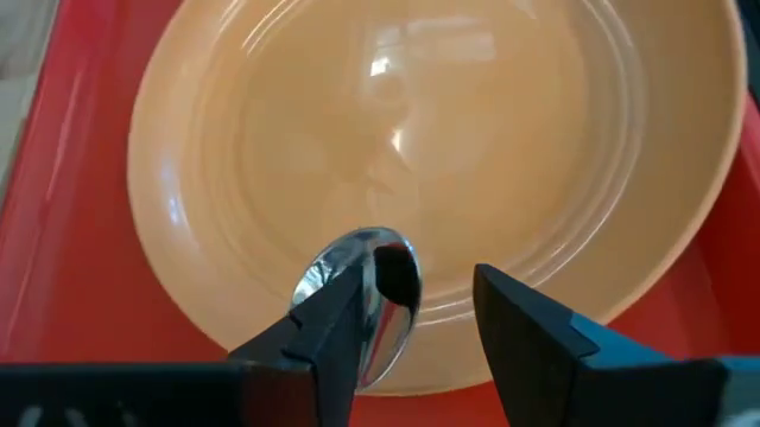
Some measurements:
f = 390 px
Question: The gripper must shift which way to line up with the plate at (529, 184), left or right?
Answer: Right

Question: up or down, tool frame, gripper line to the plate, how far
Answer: Up: 1 cm

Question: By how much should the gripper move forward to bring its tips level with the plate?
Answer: 6 cm

